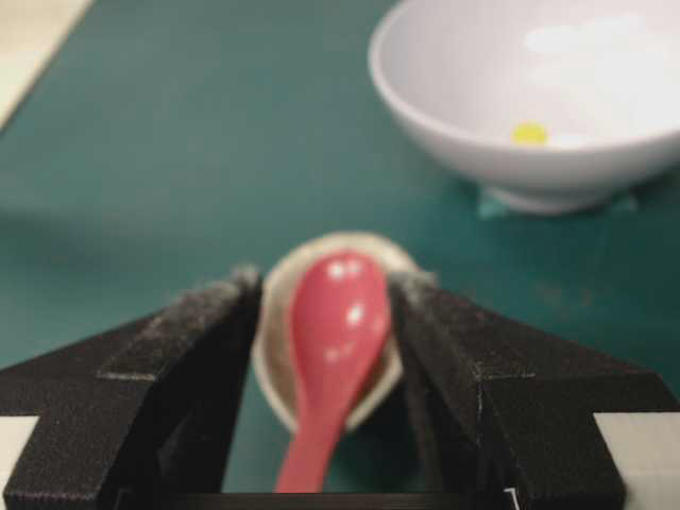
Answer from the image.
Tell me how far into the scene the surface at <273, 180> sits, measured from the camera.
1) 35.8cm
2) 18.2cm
1
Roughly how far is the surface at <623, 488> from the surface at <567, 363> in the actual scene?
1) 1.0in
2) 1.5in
1
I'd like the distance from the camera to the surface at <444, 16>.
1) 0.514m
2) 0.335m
2
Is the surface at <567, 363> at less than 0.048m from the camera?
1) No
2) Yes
1
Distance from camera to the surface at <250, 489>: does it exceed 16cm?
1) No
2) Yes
2
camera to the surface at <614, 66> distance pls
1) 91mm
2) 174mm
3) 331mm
3
